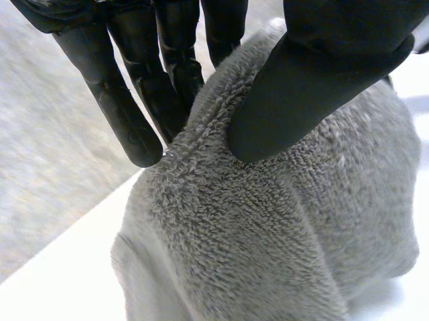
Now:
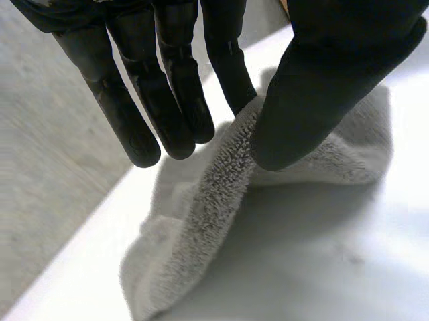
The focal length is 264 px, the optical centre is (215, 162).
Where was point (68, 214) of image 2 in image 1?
[74, 203]
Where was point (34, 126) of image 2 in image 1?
[60, 110]
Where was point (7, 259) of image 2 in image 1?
[5, 237]
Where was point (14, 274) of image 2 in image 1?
[8, 254]
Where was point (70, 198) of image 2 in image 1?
[79, 187]
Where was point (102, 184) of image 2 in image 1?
[112, 179]
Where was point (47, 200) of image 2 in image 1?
[57, 186]
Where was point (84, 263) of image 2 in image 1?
[84, 261]
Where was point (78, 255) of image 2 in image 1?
[78, 249]
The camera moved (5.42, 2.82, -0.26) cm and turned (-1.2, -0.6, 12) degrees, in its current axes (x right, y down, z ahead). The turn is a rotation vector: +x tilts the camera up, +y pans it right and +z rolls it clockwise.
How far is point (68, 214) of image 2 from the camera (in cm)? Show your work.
Match in image 1: (74, 203)
Lens distortion: small
With the camera's turn undone = (74, 203) rotated by (1.2, 0.6, -12) degrees = (89, 225)
Parallax in x = 89 − 68 = 21 px
Pixels from centre = 89 − 215 = -126 px
Depth = (focal length × move right − pixels from centre × move ahead) / parallax = (264 × 5.42 − (-126) × (-0.26)) / 21 = (1430.88 − 32.76) / 21 = 1398.12 / 21 = 66.6 cm
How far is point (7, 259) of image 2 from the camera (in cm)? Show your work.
Match in image 1: (5, 237)
Lens distortion: small
With the camera's turn undone = (5, 237) rotated by (1.2, 0.6, -12) degrees = (30, 272)
Parallax in x = 30 − 7 = 23 px
Pixels from centre = 30 − 215 = -185 px
Depth = (focal length × move right − pixels from centre × move ahead) / parallax = (264 × 5.42 − (-185) × (-0.26)) / 23 = (1430.88 − 48.1) / 23 = 1382.78 / 23 = 60.1 cm
